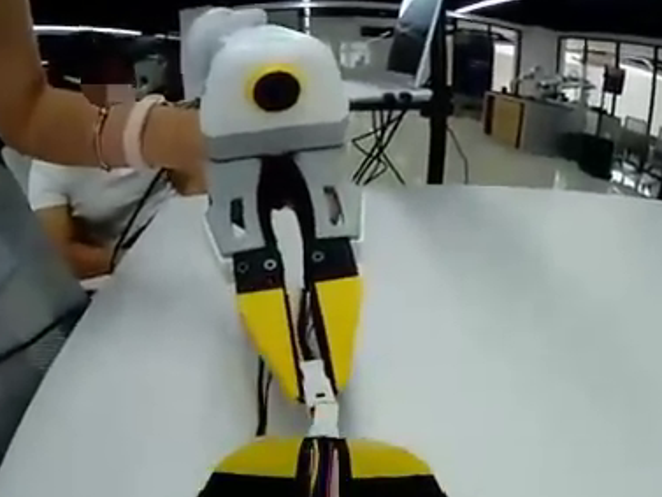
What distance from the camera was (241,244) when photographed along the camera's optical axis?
17.0 centimetres

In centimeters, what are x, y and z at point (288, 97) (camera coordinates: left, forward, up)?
(1.9, 16.4, 7.2)

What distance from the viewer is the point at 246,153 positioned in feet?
0.621

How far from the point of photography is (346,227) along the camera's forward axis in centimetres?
18.1

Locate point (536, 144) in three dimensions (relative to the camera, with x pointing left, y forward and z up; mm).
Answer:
(-2756, 4277, 1429)

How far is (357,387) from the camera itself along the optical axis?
0.231 metres

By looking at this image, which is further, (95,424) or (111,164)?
(111,164)

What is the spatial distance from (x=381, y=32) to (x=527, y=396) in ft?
21.130

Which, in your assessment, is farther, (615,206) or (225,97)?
(615,206)

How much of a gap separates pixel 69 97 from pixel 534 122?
5.102 m

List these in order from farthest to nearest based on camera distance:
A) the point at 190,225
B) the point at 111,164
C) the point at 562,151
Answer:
the point at 562,151, the point at 190,225, the point at 111,164

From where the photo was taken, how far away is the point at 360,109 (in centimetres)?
53.7

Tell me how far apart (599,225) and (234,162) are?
55.7 centimetres

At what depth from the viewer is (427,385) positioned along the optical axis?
230 millimetres

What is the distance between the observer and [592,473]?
0.151 m

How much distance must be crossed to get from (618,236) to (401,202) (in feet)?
1.172

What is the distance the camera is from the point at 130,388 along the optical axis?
8.68 inches

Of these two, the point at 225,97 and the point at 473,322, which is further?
the point at 473,322

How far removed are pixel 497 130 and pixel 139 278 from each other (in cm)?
531.7

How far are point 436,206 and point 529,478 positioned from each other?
0.406 metres

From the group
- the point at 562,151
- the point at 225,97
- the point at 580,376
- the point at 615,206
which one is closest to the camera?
the point at 225,97

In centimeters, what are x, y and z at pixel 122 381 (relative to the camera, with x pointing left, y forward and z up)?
(15.3, 22.6, -9.6)

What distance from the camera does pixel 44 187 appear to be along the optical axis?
2.078 feet
